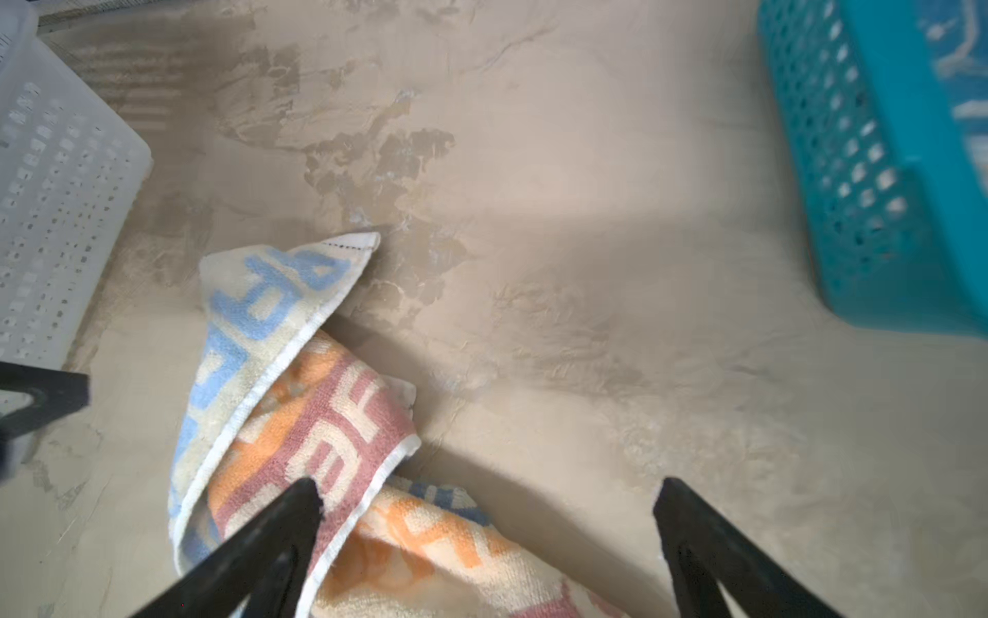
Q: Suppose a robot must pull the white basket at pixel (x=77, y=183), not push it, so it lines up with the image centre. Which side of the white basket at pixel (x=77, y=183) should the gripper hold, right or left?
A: right
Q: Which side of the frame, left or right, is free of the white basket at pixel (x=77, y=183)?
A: right
